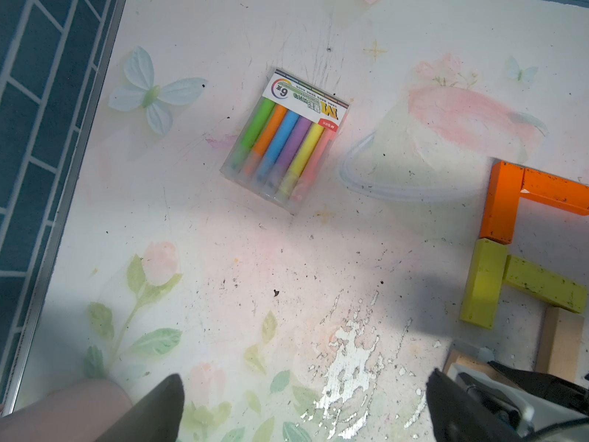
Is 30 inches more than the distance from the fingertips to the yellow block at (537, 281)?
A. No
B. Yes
B.

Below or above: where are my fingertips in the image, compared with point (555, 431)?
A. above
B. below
A.

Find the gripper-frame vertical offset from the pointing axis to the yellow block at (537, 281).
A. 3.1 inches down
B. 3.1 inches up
A.

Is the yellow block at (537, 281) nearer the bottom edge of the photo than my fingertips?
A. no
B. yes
A.

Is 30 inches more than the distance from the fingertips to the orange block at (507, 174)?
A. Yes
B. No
A.

